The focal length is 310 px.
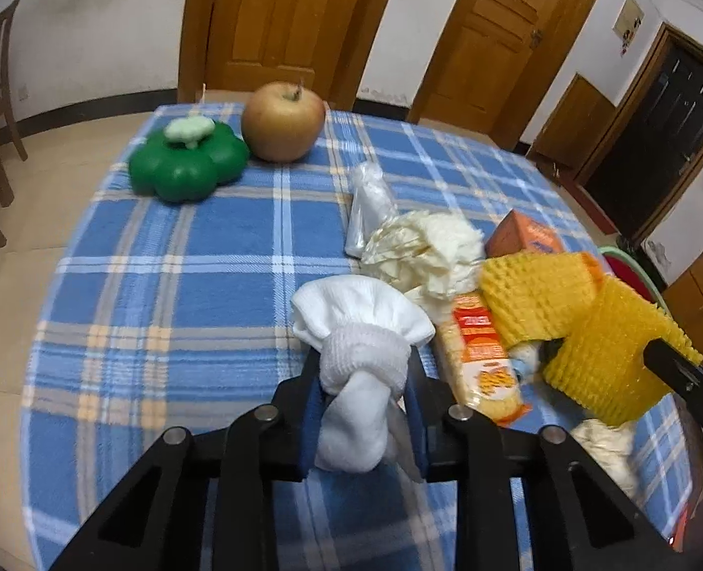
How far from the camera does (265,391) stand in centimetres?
13.4

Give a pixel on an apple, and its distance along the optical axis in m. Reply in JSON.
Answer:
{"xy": [283, 122], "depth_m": 0.204}

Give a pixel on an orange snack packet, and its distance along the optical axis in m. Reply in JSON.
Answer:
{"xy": [483, 360], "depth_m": 0.147}

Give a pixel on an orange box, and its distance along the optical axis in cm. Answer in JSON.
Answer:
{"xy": [524, 236], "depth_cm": 18.9}

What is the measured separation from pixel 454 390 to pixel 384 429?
0.215 feet

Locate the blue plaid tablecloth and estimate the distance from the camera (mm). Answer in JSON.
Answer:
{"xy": [169, 294], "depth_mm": 148}

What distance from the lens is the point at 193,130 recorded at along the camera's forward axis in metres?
0.180

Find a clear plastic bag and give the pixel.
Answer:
[369,203]

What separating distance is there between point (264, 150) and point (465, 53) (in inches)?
81.85

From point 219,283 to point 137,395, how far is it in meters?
0.076

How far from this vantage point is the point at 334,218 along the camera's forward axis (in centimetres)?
21.5

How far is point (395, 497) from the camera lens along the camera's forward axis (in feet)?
0.379

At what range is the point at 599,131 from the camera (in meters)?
1.844

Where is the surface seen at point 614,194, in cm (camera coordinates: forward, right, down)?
(197.4, 237.6, -81.1)

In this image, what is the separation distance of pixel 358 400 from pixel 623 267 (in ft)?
1.838

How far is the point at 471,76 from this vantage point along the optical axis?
5.497 feet

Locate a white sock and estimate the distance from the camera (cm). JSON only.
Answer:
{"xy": [359, 345], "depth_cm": 9.2}

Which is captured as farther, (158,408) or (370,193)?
(370,193)

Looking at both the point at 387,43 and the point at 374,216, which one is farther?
the point at 387,43

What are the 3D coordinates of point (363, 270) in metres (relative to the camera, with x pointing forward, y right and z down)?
(0.165, 0.006, -0.008)

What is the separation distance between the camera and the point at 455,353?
0.149 m

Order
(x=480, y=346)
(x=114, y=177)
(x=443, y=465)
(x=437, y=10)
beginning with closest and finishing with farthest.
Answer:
(x=443, y=465) < (x=480, y=346) < (x=114, y=177) < (x=437, y=10)

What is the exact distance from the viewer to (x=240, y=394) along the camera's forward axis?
130mm
